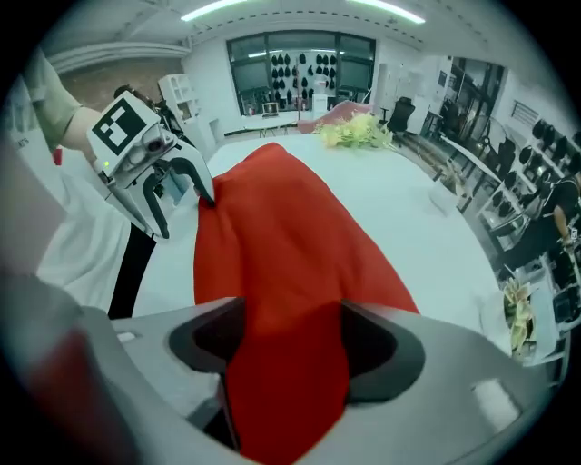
greater camera distance (point (357, 266), point (331, 216)) - Point (331, 216).
line length point (193, 182) to point (278, 232) - 16.5 cm.
distance camera to point (289, 246) - 14.0 cm.
extra camera distance point (353, 170) compared to point (163, 267) - 10.3 cm.
point (278, 232) range from camera - 15.1 cm.
point (193, 182) z distance from camera - 18.5 cm.
